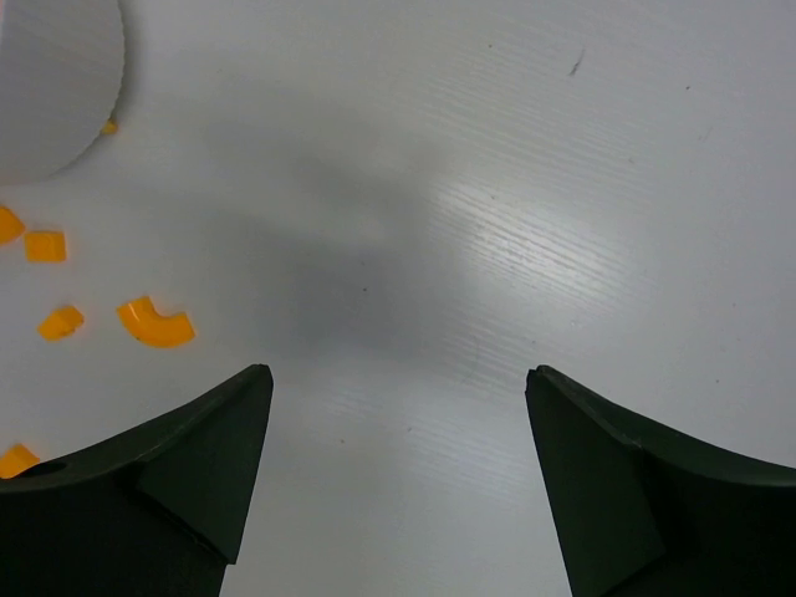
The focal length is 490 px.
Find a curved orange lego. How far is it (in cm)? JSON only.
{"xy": [156, 330], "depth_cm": 27.6}
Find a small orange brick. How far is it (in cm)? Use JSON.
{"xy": [45, 245], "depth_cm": 26.5}
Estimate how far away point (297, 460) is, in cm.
29.9
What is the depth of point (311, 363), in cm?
28.6
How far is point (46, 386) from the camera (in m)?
0.29
